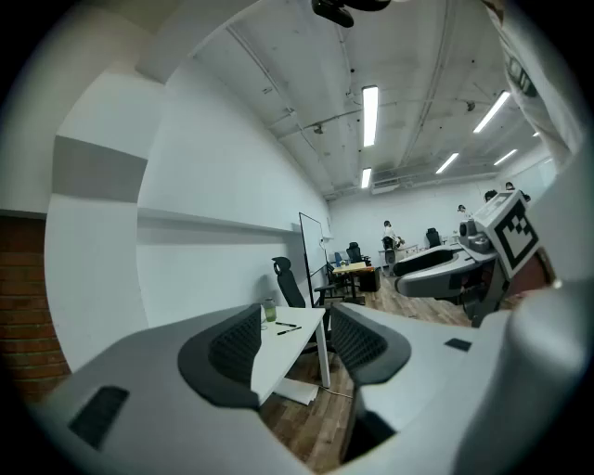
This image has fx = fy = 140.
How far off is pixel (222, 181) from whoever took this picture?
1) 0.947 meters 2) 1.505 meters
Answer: 1) 0.947 meters
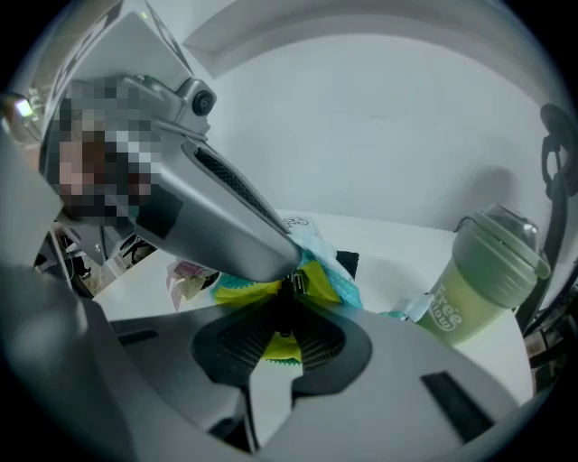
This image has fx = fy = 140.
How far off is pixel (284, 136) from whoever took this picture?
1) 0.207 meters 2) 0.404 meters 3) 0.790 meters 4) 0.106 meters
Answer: 2) 0.404 meters
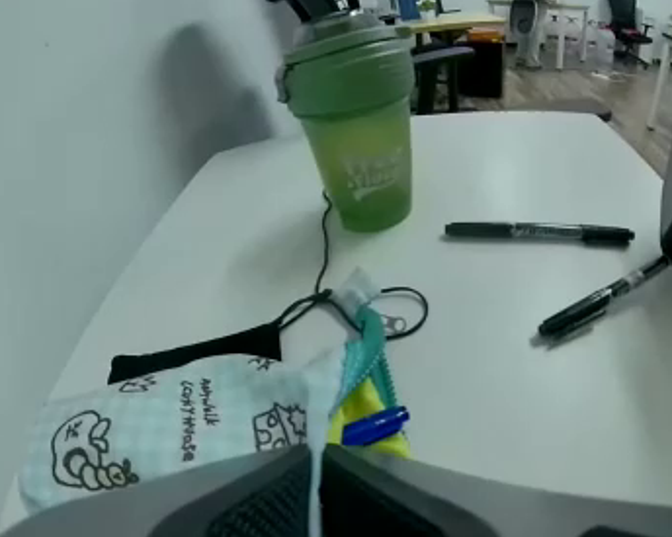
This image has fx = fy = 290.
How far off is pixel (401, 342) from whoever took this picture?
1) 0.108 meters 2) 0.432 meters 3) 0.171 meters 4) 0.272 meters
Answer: 3) 0.171 meters
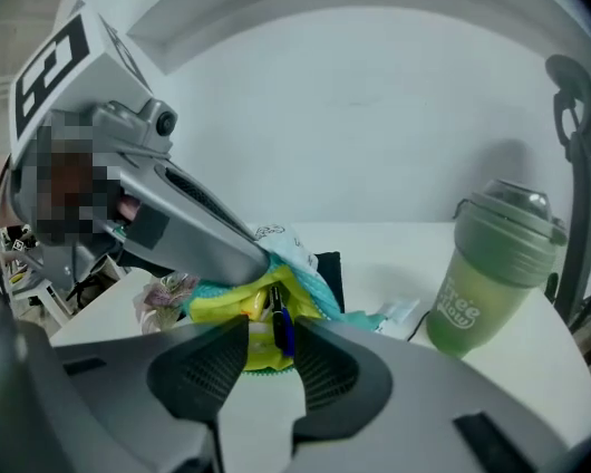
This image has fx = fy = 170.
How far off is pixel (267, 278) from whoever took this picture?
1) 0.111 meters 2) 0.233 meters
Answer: 1) 0.111 meters
